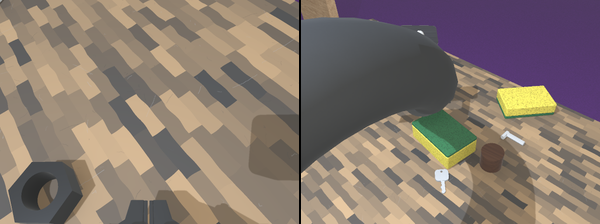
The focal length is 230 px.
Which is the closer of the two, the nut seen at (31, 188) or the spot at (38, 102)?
nut seen at (31, 188)
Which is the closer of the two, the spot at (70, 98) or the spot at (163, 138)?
spot at (163, 138)
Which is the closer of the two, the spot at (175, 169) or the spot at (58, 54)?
spot at (175, 169)
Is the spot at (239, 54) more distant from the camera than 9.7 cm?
yes
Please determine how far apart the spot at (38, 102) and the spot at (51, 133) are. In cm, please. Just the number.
3.8
